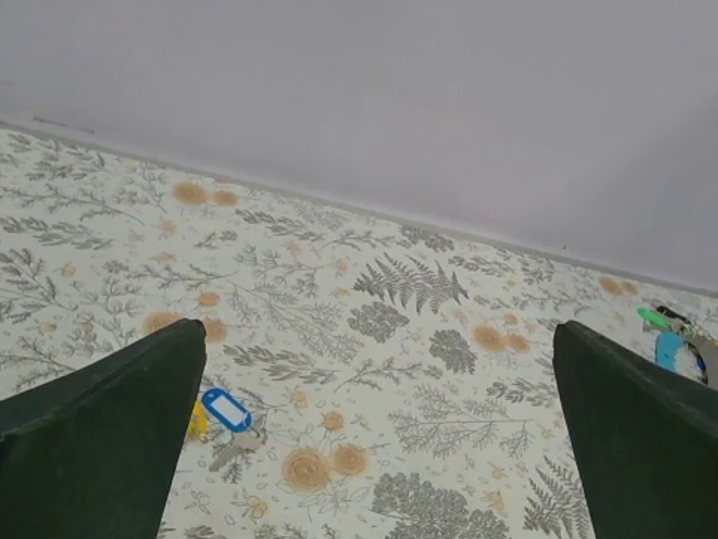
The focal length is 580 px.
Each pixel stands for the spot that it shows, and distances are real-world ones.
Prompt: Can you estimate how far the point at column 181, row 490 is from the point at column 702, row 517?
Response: 42.5 cm.

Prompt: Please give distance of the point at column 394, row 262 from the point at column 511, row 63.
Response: 27.2 cm.

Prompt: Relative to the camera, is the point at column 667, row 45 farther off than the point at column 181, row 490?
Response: Yes.

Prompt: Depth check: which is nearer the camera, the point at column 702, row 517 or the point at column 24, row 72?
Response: The point at column 702, row 517.

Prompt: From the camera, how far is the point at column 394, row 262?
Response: 71.9 cm.

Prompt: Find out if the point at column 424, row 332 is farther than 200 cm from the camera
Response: No.

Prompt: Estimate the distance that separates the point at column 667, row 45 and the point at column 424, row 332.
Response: 44.1 cm.

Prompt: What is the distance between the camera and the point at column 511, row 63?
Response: 66.0 cm.

